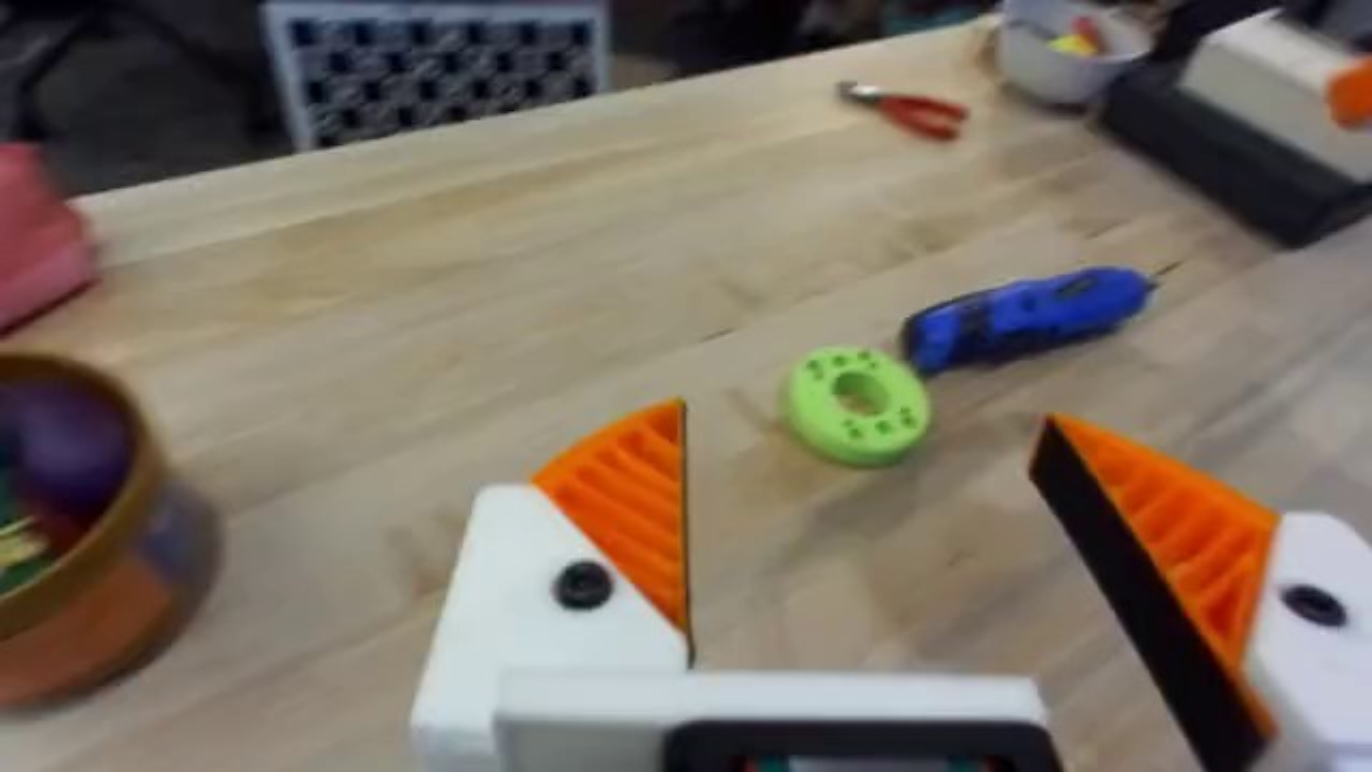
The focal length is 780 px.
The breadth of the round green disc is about 85 millimetres.
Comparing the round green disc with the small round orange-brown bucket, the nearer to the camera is the small round orange-brown bucket.
